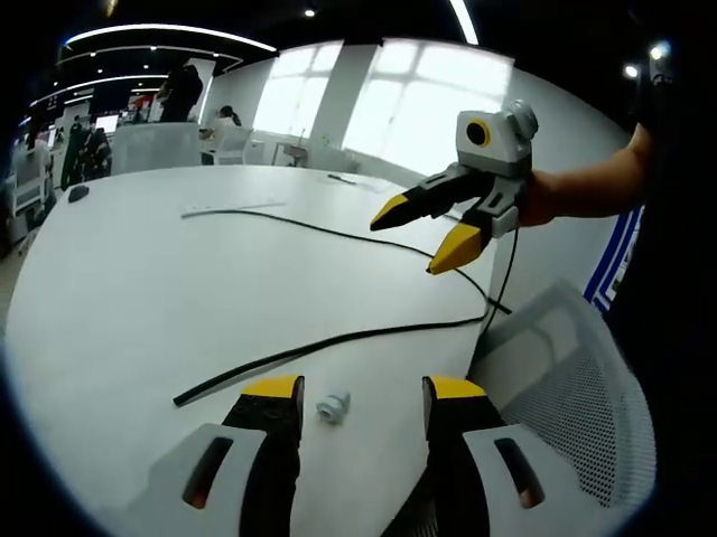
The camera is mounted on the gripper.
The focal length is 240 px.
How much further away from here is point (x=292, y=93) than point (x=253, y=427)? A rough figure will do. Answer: ~3.0 m.
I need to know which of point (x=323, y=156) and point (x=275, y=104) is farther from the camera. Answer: Point (x=275, y=104).
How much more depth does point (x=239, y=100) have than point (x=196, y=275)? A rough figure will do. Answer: ~3.6 m.
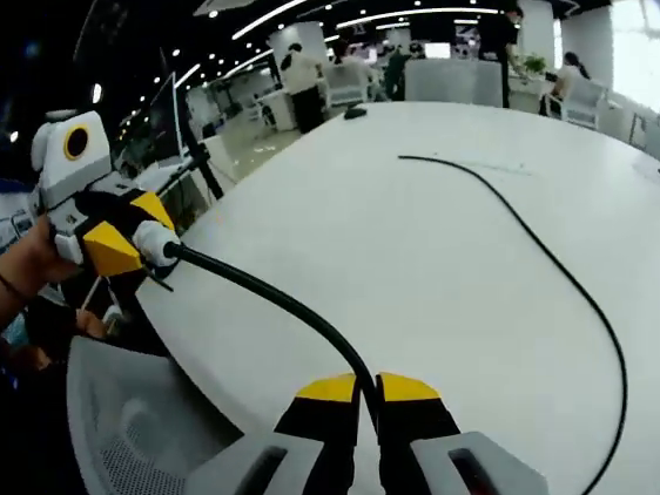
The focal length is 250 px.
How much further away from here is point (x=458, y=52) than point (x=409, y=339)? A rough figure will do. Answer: ~2.3 m.
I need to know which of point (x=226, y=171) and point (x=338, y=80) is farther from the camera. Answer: Point (x=338, y=80).
